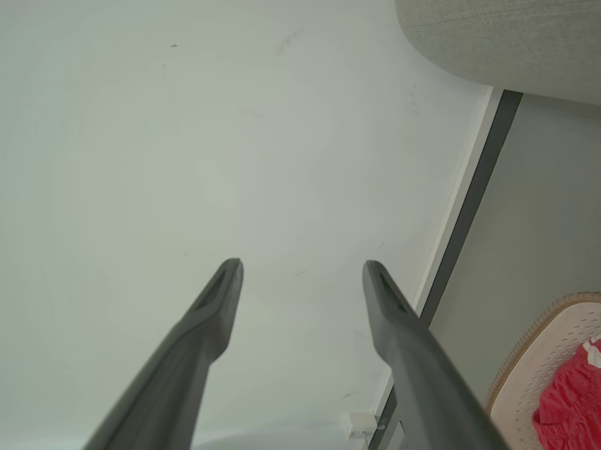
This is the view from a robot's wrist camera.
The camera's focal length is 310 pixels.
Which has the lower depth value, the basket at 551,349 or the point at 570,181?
The basket at 551,349 is nearer the lens.

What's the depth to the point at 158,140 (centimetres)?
Somewhere near 51.7 cm.

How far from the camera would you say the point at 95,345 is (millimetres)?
It's about 697 mm away.

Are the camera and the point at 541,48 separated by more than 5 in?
Yes

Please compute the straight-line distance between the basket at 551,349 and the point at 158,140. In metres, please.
I'd say 0.653 m.

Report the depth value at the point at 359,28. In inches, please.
The point at 359,28 sits about 19.0 in away.

